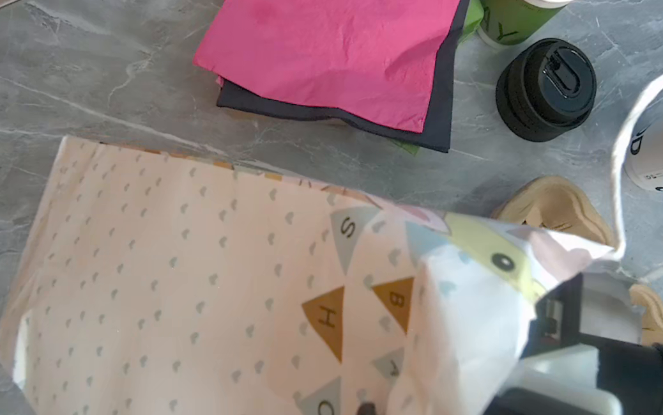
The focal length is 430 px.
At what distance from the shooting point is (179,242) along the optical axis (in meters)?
0.196

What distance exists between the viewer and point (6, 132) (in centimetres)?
42.2

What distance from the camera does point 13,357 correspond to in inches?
10.69

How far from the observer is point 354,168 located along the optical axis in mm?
428

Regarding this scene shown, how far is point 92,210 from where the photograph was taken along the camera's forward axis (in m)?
0.263

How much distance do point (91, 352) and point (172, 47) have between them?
307 mm

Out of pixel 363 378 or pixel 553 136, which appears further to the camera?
pixel 553 136

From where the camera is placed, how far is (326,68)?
1.290ft

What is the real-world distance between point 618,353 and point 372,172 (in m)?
0.291

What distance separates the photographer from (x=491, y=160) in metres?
0.433

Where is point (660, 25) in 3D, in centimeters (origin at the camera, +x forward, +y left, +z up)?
(46.0, -39.4, 20.2)

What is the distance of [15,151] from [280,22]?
0.261 meters

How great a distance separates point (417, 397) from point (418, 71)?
34.2cm

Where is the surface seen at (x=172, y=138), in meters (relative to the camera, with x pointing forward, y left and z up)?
(0.425, 0.148, 0.062)

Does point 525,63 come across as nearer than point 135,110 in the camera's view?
Yes

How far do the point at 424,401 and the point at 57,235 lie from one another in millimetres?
271

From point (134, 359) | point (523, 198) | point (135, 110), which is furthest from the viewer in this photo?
point (135, 110)

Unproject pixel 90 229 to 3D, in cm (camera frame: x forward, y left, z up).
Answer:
(25.7, 13.2, -1.0)

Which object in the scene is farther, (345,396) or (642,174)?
(642,174)

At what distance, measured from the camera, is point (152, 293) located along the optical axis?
0.646 ft

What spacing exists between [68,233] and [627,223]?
1.628 feet

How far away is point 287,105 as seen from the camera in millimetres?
367

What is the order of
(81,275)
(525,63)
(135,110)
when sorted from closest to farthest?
1. (81,275)
2. (525,63)
3. (135,110)
